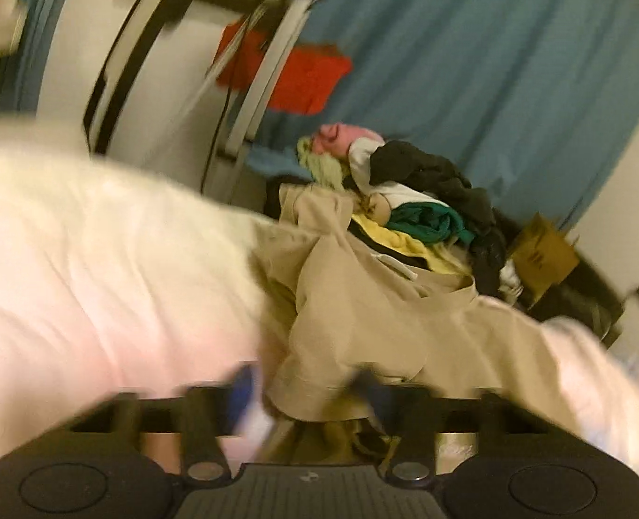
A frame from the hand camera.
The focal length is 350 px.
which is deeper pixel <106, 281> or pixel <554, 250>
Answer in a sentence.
I'd go with pixel <554, 250>.
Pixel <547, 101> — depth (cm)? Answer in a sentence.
Pixel <547, 101> sits about 115.6 cm away.
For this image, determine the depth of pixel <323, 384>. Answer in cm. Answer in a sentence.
I'd estimate 14.7 cm.
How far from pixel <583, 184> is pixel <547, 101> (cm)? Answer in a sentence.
I get 56.7 cm.
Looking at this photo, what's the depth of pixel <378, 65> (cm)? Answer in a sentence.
The depth is 111.2 cm.
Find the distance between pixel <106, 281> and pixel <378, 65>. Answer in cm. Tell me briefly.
Approximately 122.5 cm.
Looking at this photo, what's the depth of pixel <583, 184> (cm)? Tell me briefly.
142.8 cm from the camera.
